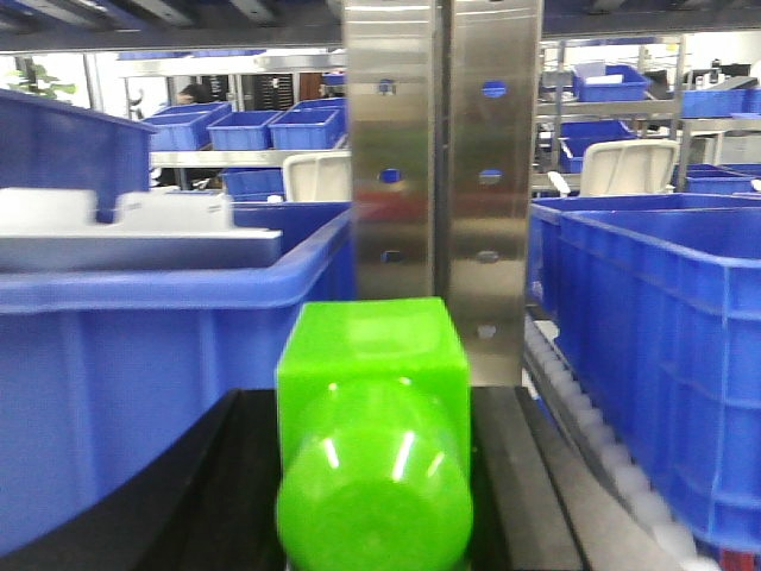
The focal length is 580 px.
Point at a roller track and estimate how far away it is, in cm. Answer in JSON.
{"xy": [595, 430], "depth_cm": 48.2}
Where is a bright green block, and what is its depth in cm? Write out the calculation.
Position in the image: (371, 394)
Edges: (278, 434), (470, 434)
Size in the image = 470 - 278 = 192 px
Physical size ≈ 3.0 cm
Distance from the camera = focal length * physical size / size in the image = 580 * 3.0 / 192 = 9.1 cm
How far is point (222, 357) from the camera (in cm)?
27.4
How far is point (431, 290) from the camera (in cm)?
35.9
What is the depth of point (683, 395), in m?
0.35
